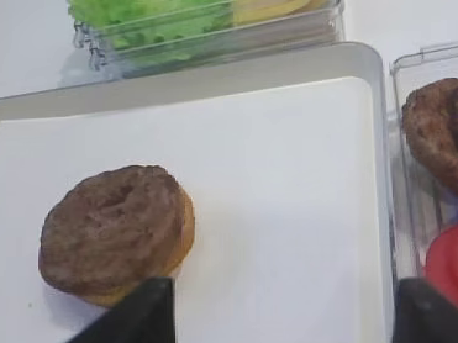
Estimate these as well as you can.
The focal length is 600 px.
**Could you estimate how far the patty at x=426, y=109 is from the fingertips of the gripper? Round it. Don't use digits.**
Twenty-four centimetres.

